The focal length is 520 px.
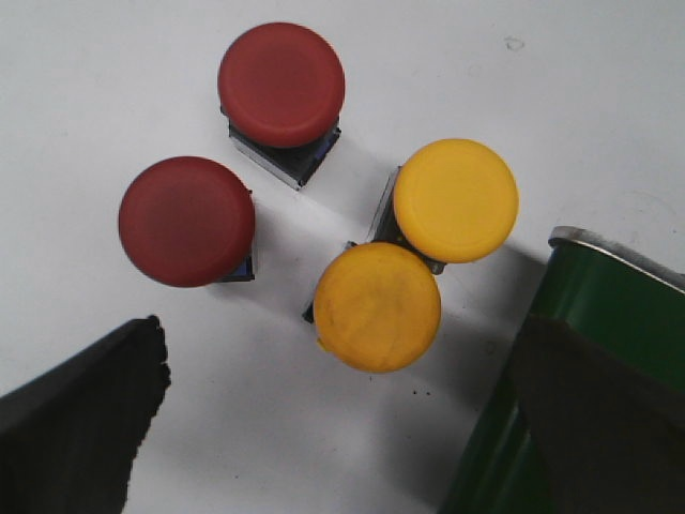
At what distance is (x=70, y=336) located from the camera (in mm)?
216

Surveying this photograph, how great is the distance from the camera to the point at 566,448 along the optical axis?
0.088 m

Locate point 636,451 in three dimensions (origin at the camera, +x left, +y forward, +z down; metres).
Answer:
(-0.040, 0.072, 0.030)

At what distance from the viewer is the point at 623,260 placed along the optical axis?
0.546 ft

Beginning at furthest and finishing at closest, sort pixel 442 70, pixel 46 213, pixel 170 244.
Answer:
pixel 442 70 → pixel 46 213 → pixel 170 244

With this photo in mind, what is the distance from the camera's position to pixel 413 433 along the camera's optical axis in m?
0.225

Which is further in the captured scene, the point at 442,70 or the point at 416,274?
the point at 442,70

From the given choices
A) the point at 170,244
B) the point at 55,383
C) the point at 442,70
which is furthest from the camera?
the point at 442,70

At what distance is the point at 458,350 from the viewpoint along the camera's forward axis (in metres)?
0.231

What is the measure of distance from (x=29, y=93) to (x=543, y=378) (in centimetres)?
22.7

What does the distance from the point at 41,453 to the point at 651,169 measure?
0.858ft

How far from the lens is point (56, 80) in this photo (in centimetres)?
22.5

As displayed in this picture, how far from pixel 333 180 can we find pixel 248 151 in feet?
0.133

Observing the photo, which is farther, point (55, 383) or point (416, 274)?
point (416, 274)

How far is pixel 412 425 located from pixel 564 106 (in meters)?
0.160

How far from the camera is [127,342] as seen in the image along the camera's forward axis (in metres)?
0.096

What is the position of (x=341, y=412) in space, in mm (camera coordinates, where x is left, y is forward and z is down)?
(1, 223, 76)

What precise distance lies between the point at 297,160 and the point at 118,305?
9.8 centimetres

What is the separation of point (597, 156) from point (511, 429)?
0.470 feet

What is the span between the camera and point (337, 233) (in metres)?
0.230

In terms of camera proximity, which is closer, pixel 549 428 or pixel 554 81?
pixel 549 428

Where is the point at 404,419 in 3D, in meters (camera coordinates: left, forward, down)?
(-0.026, 0.226, 0.080)

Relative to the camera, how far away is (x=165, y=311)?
221 millimetres
